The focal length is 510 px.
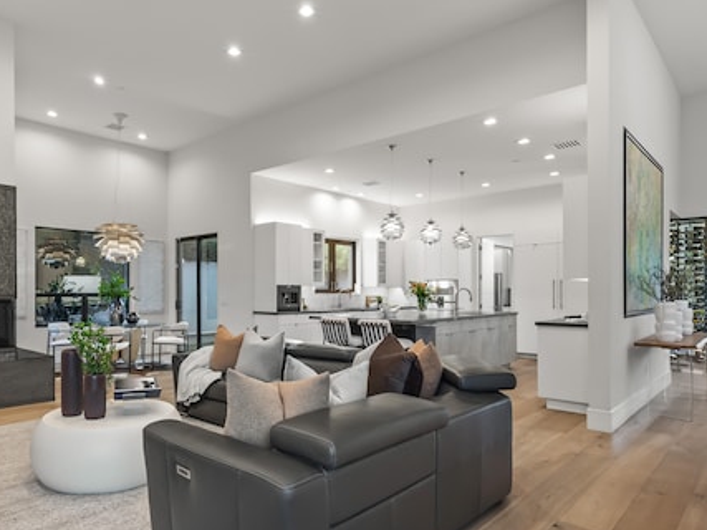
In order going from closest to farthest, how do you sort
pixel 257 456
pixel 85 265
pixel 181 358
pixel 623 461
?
pixel 257 456
pixel 623 461
pixel 181 358
pixel 85 265

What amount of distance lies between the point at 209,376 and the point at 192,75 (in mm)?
4087

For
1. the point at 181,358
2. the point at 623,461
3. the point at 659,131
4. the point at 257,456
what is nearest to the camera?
the point at 257,456

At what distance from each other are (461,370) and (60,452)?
240 centimetres

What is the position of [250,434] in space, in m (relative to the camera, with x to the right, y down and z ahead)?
(-0.41, 0.68, 1.95)

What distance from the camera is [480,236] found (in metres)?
10.4

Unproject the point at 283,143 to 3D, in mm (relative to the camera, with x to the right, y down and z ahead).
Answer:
(-1059, -1788, 7531)

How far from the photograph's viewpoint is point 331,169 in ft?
25.9

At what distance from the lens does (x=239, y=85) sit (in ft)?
22.2

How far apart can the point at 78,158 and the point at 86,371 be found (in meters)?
6.31

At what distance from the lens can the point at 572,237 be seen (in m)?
7.12

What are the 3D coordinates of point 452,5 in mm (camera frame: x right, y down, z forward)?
(922, -2478, 5158)

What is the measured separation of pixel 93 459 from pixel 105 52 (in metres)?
4.88

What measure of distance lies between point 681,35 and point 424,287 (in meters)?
4.05

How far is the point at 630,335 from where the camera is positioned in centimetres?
517

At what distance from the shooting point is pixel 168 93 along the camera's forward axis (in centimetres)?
692

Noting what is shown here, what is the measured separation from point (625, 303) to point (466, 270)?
553 centimetres

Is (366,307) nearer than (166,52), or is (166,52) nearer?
(166,52)

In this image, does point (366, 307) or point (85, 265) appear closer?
point (85, 265)

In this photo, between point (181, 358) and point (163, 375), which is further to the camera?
point (163, 375)

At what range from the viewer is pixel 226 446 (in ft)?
6.09

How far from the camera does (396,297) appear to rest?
1070 centimetres

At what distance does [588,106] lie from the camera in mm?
4653
